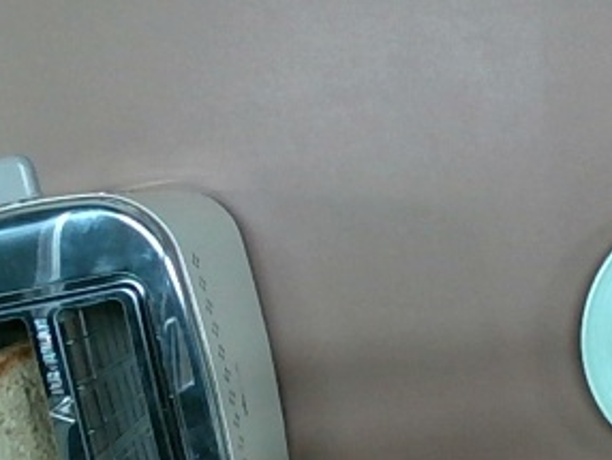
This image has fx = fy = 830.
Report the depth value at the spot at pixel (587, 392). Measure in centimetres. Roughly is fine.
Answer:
59
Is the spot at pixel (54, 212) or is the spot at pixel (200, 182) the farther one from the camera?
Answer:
spot at pixel (200, 182)
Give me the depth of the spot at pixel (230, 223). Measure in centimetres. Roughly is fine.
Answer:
59
